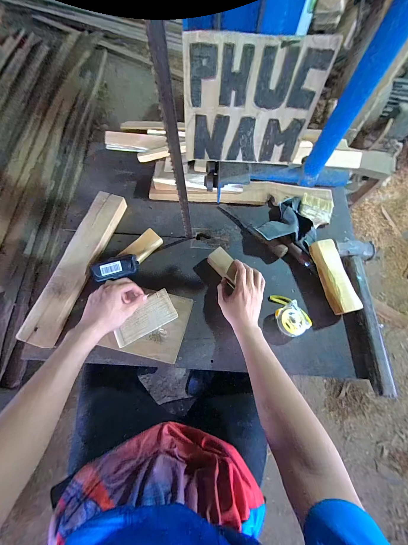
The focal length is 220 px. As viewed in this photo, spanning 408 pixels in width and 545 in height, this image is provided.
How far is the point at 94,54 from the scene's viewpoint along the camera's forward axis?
5.266ft

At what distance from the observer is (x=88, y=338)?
380mm

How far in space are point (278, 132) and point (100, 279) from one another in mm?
467

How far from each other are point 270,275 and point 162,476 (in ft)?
1.499

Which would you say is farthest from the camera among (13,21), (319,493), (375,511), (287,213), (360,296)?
(13,21)

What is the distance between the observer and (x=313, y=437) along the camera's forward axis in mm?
309

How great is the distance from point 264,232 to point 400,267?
1428 millimetres

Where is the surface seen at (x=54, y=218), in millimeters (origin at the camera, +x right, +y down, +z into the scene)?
(-851, -304, 1257)

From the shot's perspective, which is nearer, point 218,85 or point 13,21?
point 218,85

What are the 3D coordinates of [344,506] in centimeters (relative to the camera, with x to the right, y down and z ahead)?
(15.1, 25.1, 23.8)

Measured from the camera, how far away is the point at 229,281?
0.517 meters

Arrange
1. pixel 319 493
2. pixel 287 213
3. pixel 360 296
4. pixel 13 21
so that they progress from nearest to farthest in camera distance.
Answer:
pixel 319 493
pixel 360 296
pixel 287 213
pixel 13 21

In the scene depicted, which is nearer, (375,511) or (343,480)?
(343,480)

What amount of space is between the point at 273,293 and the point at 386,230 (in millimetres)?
1535

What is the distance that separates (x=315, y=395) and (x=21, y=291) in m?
1.603

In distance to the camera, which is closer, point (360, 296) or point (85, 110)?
point (360, 296)

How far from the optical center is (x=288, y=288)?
0.553 m

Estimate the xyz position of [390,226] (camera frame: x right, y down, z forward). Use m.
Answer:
(1.312, -0.319, 1.553)

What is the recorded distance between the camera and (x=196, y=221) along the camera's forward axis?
61.2 centimetres

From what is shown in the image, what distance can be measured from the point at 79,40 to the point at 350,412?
282.8 centimetres

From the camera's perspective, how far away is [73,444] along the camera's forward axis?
0.470 metres

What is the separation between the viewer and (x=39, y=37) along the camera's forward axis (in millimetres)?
1353

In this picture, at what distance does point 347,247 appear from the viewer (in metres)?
0.549
